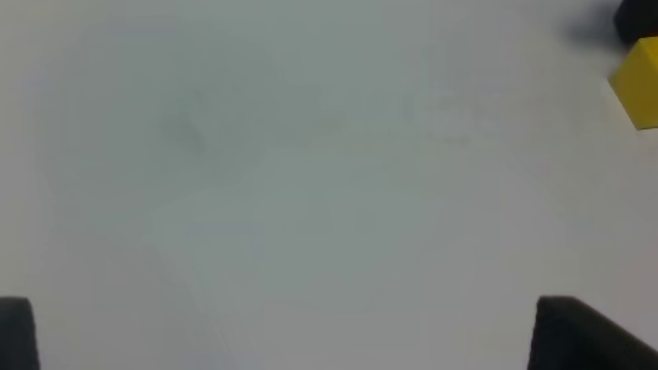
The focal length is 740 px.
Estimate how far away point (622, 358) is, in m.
0.098
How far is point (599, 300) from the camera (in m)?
0.378
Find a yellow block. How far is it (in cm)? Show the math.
Location: (635, 83)
Endpoints: (633, 46), (633, 123)
Apparent size = 123 − 46 = 77 px
Actual size ≈ 4.6 cm
Depth = focal length × actual size ÷ apparent size = 740 × 4.6 ÷ 77 = 44.2 cm
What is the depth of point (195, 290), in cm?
35.8
